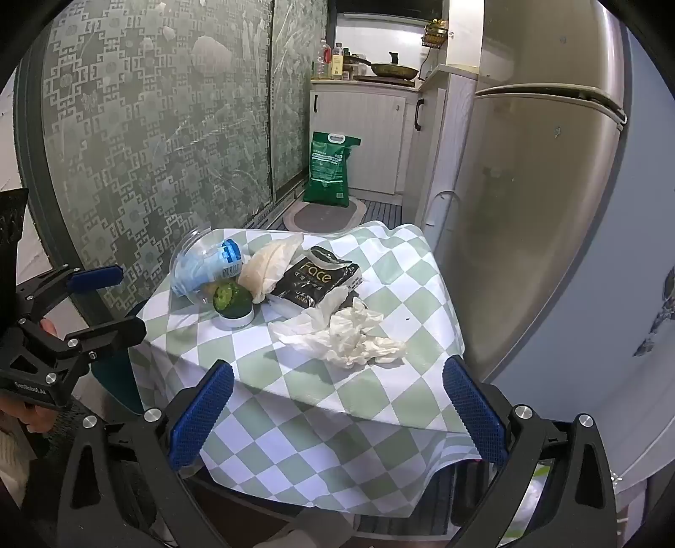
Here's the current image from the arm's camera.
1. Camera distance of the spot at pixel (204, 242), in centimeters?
About 28.5 cm.
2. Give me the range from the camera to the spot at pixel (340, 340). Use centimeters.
16.1 cm, roughly.
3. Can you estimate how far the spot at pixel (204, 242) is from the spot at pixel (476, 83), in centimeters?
Best guess: 61.0 cm.
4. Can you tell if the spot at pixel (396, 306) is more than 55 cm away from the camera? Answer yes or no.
no
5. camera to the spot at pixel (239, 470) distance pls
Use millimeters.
It's about 177 mm away.
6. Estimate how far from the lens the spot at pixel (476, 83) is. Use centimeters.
Roughly 37.2 cm.
